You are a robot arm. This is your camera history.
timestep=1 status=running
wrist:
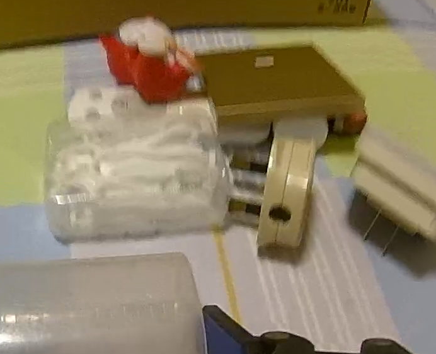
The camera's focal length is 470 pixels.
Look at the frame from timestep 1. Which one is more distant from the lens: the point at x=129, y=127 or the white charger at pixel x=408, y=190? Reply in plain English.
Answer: I think the point at x=129, y=127.
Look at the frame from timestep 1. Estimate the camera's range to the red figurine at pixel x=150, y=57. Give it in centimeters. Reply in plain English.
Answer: That's 24.5 cm.
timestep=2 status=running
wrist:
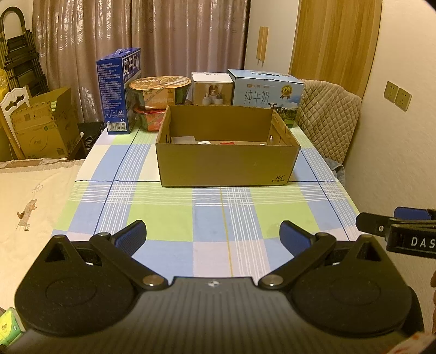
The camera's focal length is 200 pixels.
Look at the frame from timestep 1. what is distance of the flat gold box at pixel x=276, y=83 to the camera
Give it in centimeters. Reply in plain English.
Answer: Somewhere near 26.7 cm.
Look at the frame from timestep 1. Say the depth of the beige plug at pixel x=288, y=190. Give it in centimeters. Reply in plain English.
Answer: It's about 19.4 cm away.
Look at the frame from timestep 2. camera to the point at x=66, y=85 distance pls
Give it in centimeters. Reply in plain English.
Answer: Looks like 133.5 cm.
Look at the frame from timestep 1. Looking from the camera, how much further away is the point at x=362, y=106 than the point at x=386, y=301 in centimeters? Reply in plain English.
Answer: Approximately 4.3 cm.
